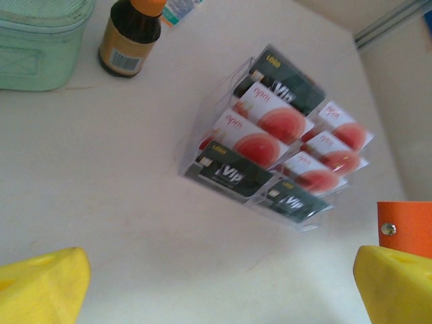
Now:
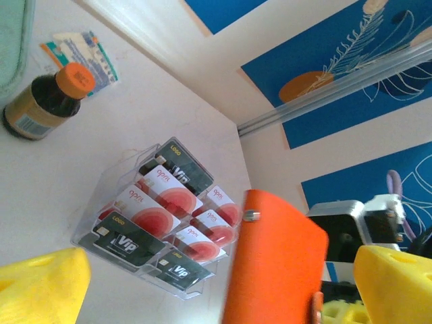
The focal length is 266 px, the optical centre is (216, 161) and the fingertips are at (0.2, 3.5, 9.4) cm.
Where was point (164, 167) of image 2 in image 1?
[262, 85]
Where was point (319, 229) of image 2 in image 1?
out of view
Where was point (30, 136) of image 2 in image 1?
[125, 72]
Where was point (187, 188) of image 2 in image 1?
[293, 108]
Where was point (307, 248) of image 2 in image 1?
out of view
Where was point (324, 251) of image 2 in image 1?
out of view
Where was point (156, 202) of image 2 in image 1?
[258, 127]
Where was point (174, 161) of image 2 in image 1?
[273, 76]
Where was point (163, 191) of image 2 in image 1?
[264, 114]
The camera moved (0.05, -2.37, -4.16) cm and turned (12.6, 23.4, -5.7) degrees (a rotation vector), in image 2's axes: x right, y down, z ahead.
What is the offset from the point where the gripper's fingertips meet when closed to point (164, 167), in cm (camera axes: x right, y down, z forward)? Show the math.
Same point in image 1: (262, 85)
Lens distortion: small
Without the rotation = (262, 85) rotated by (-12.6, -23.4, 5.7) degrees = (156, 145)
Shift in y = 145 - 167 = -22 px
Pixels from centre = 145 - 161 = -16 px
Depth = (focal length × move down - pixels from centre × move ahead) / shift = (266 × (-2.37) - (-16) × (-4.16)) / (-22) = (-630.42 - 66.56) / (-22) = -696.98 / (-22) = 31.7 cm
Right of the camera = (x - centre x) × depth / focal length = (164 - 216) × 31.7 / 266 = -6.2 cm
Down from the camera = (y - centre y) × depth / focal length = (167 - 161) × 31.7 / 266 = 0.7 cm
From the fingertips = (right, down, depth) - fingertips = (-6.2, 0.7, 31.7) - (0.2, 3.5, 9.4) = (-6.4, -2.8, 22.3) cm
Between the fingers? no
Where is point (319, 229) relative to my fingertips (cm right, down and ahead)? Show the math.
Same point in image 1: out of view, so can't triangulate
Depth ≈ 16.2 cm
Right of the camera = (x - centre x) × depth / focal length = (319 - 216) × 16.2 / 266 = 6.3 cm
Down from the camera = (y - centre y) × depth / focal length = (229 - 161) × 16.2 / 266 = 4.1 cm
From the fingertips = (right, down, depth) - fingertips = (6.3, 4.1, 16.2) - (0.2, 3.5, 9.4) = (6.1, 0.6, 6.8) cm
Between the fingers? no
